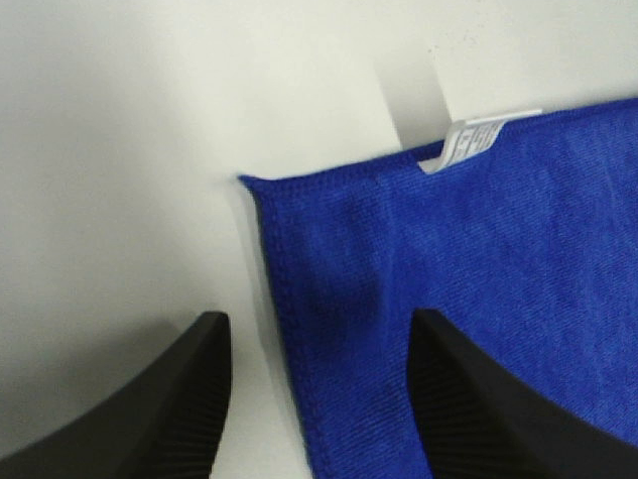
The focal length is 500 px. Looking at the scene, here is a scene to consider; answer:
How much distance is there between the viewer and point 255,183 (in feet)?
0.430

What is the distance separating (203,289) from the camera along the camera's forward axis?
0.125 m

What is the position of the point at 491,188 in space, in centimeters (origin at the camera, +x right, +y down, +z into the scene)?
(6.0, -1.8, 17.3)

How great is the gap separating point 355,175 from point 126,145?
0.063 metres

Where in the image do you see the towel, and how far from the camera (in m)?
(480, 278), 0.168 m

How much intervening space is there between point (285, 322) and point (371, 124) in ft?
0.214

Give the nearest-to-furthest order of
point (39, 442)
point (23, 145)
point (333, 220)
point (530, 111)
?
point (39, 442), point (23, 145), point (333, 220), point (530, 111)

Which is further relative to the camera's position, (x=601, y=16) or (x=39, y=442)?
(x=601, y=16)

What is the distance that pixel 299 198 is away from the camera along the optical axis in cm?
13.7

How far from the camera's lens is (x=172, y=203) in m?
0.122

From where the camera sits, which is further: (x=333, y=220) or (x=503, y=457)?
(x=333, y=220)

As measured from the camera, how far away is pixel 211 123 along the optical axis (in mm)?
128

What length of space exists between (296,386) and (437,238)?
0.065 metres

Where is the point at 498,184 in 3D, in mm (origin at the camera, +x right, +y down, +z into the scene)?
(63, -20, 175)

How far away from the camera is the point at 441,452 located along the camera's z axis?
0.099 metres

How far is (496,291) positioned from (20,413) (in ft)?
0.459

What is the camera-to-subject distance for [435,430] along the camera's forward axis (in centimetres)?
10.2

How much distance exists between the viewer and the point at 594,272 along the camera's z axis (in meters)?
0.197
